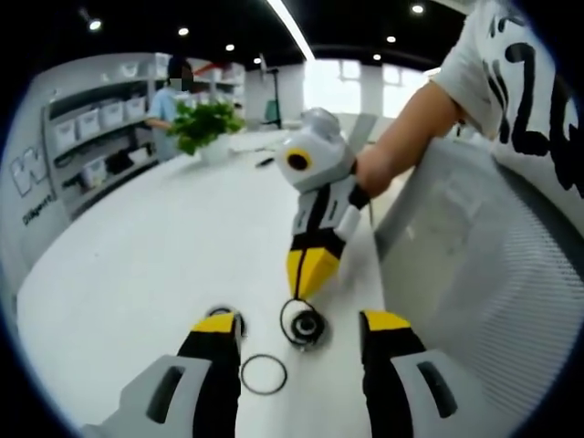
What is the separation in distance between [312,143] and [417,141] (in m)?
0.165

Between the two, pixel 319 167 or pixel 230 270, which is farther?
pixel 230 270

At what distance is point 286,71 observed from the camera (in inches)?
151.37

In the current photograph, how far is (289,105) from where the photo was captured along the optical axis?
168.31 inches

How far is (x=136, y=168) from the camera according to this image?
1.632 meters

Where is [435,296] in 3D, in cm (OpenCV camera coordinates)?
(16.3, 8.4, 17.4)

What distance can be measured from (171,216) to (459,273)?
1.789ft

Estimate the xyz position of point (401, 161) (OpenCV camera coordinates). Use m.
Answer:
(0.148, -0.089, 0.239)

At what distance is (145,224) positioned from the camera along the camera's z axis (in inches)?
14.73

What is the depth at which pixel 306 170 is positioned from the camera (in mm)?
209

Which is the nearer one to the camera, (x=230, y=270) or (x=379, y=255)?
(x=230, y=270)

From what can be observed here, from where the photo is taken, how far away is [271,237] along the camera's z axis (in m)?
0.319

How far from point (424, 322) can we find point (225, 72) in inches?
176.92

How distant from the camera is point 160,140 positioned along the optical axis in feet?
5.610

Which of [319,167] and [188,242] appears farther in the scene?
[188,242]

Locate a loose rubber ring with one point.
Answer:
(263, 374)

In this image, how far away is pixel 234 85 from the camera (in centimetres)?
324.8

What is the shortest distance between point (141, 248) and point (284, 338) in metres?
0.331
